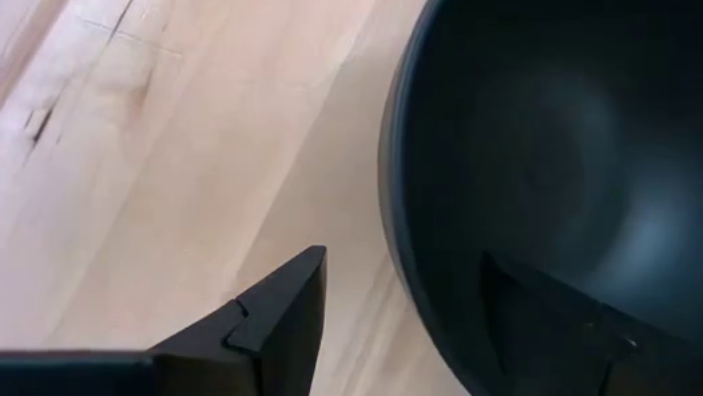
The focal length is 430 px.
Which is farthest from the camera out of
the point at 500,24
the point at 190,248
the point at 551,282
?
the point at 190,248

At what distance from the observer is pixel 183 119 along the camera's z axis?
151mm

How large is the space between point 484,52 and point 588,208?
0.07 meters

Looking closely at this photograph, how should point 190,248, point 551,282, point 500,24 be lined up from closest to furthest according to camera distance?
point 551,282, point 500,24, point 190,248

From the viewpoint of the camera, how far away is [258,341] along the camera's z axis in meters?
0.06

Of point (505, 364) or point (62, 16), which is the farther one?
point (62, 16)

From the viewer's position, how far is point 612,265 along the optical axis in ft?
0.48

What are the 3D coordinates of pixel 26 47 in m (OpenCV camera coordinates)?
(-0.104, -0.048, 0.141)

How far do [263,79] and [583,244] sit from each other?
128 millimetres

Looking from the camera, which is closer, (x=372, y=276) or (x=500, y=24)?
(x=500, y=24)

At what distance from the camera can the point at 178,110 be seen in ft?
0.49

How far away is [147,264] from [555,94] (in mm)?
151

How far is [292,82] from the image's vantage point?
15.9 cm

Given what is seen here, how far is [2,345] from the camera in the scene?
14.0 cm

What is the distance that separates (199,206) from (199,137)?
0.079 feet

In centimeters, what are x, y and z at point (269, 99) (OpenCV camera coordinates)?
(-2.9, -3.5, 15.7)

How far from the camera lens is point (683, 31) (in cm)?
13.4

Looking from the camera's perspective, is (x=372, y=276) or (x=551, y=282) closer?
(x=551, y=282)

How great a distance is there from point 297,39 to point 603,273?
0.14m

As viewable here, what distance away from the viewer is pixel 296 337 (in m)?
0.08

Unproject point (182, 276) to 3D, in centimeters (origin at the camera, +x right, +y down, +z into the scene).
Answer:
(-5.8, 2.7, 15.1)

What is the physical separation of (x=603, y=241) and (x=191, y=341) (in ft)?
0.47

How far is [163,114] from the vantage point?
0.15 metres
